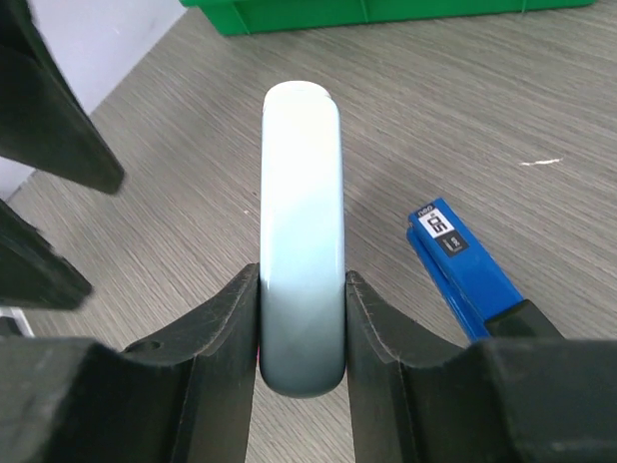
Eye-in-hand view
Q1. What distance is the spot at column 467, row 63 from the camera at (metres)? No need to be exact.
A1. about 0.31 m

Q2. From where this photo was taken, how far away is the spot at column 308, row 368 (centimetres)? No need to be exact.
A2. about 12 cm

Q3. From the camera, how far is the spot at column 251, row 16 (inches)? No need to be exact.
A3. about 15 in

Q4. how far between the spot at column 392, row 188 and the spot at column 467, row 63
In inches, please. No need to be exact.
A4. about 5 in

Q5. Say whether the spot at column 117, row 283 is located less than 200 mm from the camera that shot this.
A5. no

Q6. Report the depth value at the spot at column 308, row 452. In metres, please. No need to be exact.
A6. about 0.24 m

